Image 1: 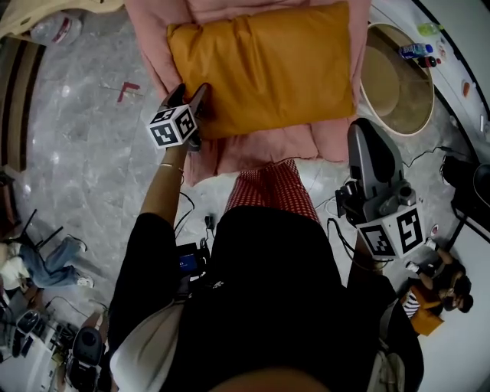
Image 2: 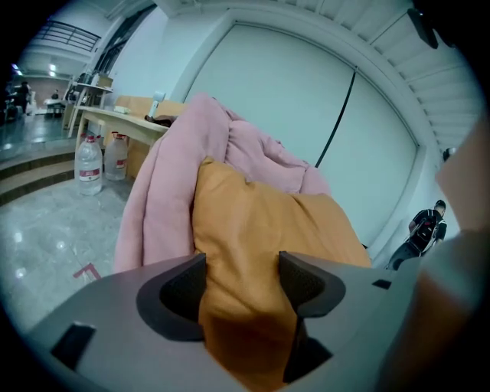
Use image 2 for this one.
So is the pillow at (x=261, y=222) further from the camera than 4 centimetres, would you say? Yes.
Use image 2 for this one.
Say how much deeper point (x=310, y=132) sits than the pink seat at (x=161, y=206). 92.9 centimetres.
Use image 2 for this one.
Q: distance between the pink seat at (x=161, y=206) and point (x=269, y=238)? 11.4 centimetres.
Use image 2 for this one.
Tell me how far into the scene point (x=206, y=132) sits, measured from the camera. 18.8 centimetres.
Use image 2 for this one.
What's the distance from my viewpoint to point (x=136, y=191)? 9.6 centimetres.
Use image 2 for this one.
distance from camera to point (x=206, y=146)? 18.9 centimetres.
